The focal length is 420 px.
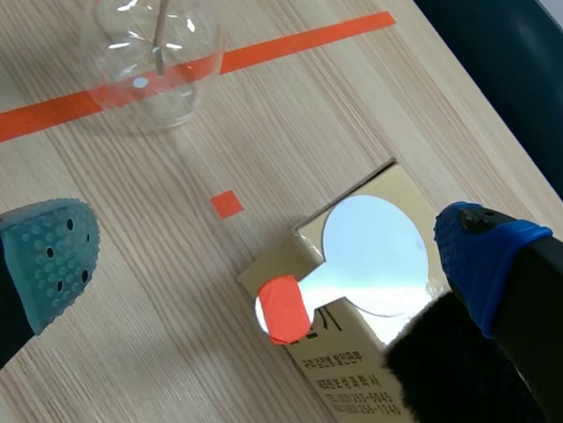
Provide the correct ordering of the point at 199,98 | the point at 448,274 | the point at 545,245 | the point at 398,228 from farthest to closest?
1. the point at 199,98
2. the point at 398,228
3. the point at 448,274
4. the point at 545,245

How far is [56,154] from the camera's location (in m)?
0.295

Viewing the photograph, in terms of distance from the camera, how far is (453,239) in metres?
0.103

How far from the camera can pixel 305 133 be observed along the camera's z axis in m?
0.383

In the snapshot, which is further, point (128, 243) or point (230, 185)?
point (230, 185)

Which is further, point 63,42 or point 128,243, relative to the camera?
point 63,42

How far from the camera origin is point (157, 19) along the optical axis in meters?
0.246

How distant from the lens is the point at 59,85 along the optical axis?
0.314 meters

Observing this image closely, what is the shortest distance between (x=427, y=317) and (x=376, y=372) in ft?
0.134

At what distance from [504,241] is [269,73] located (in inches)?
13.52

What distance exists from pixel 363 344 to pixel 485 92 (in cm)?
46.8

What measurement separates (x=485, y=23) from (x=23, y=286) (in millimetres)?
612

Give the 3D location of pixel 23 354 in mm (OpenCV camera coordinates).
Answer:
(-147, 82, 246)

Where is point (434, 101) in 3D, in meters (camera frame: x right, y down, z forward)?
(0.178, -0.128, 0.475)

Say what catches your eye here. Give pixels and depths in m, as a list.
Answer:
- electroscope flask [161, 50]: 0.258 m
- disc paddle [371, 249]: 0.234 m

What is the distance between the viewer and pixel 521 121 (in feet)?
1.743

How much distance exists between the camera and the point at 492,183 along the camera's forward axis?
457 mm

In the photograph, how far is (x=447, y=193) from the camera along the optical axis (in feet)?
1.389
